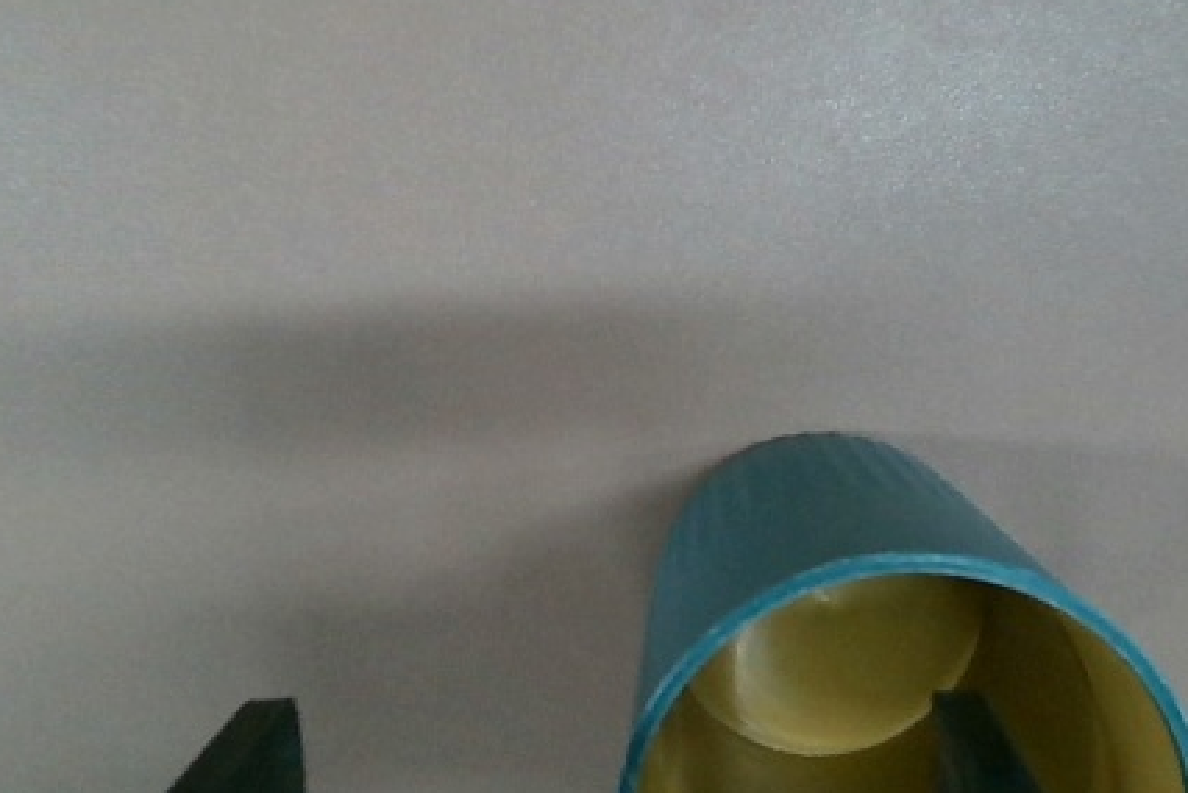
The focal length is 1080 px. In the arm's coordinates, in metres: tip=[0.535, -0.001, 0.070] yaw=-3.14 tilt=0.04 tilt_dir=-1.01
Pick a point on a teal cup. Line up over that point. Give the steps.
Teal cup: pixel (836, 574)
Where the gripper would land: (617, 716)
Gap right in the image: about 0.032 m
Gap up in the image: about 0.026 m
Image right, in the arm's axes = (cos(yaw), sin(yaw)) = (cos(-3.14), sin(-3.14)) = (-1.000, -0.002)
Image up, in the arm's axes = (-sin(yaw), cos(yaw)) = (0.002, -1.000)
Move = gap right * image right + gap up * image up = 0.032 * (-1.000, -0.002) + 0.026 * (0.002, -1.000) = (-0.032, -0.026) m
New position = tip + move = (0.535, -0.001) + (-0.032, -0.026) = (0.503, -0.027) m
Length of the move = sqrt((-0.032)^2 + (-0.026)^2) = 0.041 m
Lined up before moving (within 0.02 m)? 0.041 >= 0.02, so no
